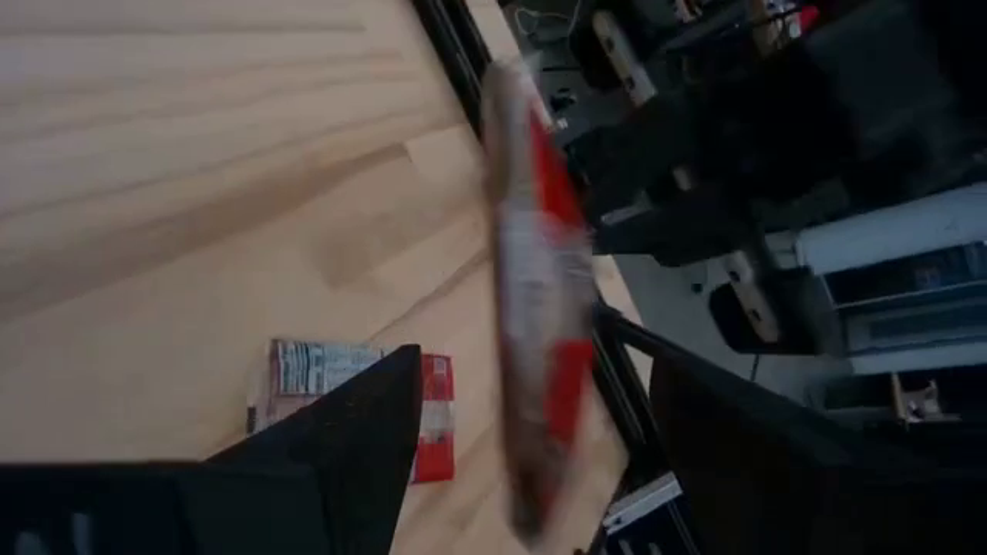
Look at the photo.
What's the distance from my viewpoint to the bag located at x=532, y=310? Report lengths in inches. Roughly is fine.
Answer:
5 inches
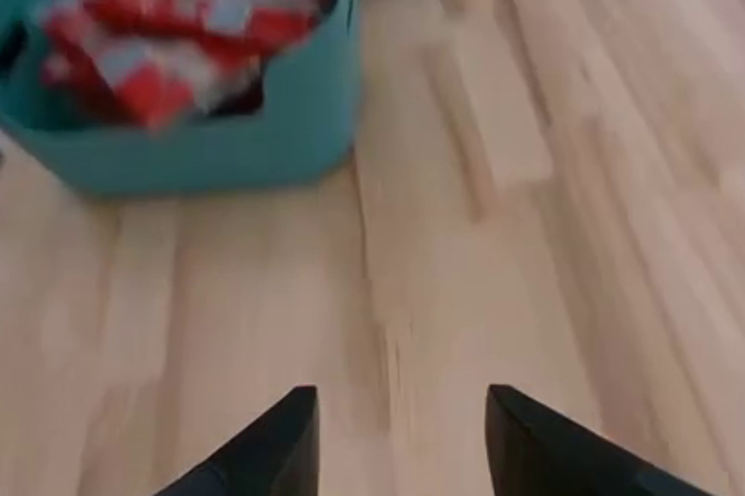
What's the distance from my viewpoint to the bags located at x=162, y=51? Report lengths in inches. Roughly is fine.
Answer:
16 inches
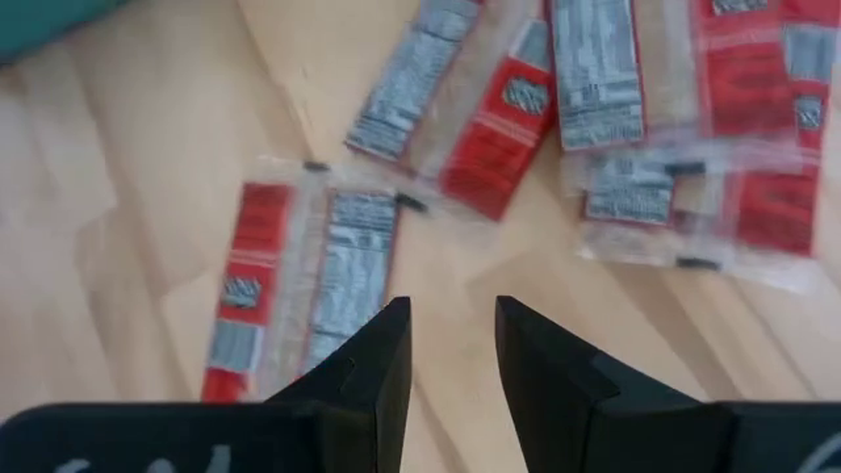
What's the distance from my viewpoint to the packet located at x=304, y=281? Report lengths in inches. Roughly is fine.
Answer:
10 inches
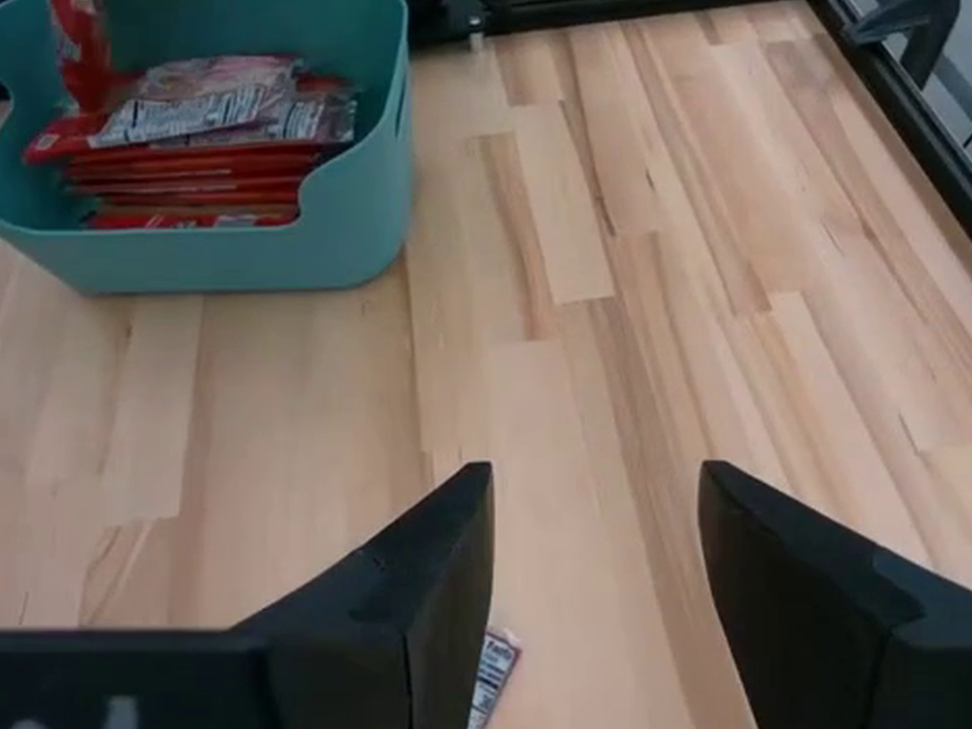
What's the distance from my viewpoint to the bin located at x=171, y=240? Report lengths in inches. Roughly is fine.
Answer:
15 inches
